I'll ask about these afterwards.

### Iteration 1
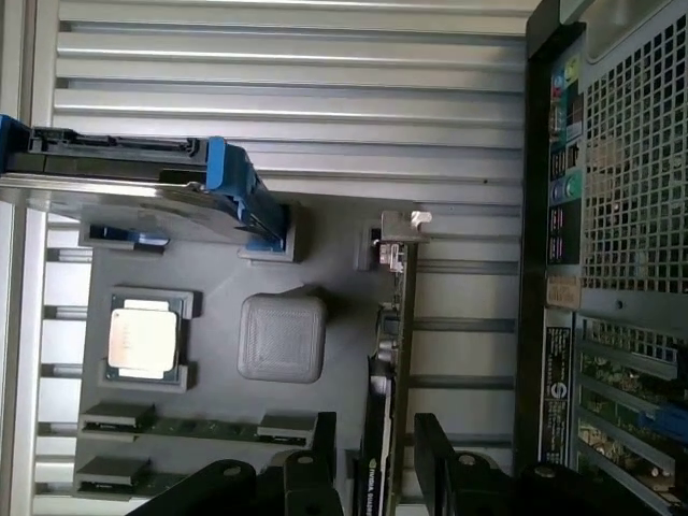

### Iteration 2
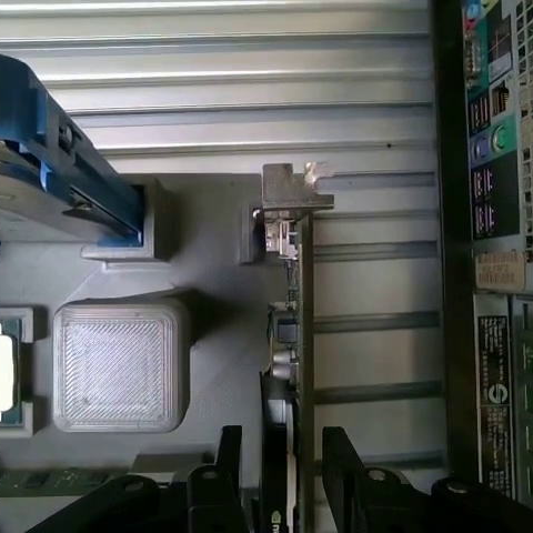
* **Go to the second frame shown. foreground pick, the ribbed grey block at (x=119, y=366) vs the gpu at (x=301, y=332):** The ribbed grey block.
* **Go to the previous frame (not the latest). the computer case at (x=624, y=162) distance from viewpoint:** 200 millimetres.
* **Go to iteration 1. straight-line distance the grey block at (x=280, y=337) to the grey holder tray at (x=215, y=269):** 158 millimetres.
